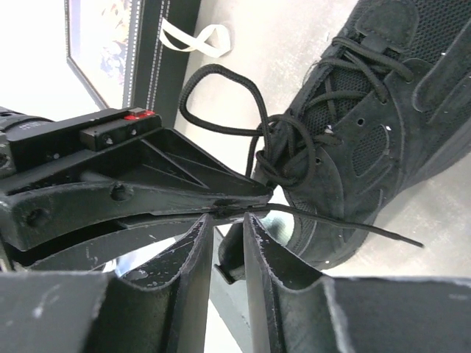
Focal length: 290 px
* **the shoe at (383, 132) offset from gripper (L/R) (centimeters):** 8.5 right
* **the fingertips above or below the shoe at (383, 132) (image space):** below
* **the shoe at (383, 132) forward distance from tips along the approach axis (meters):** 0.039
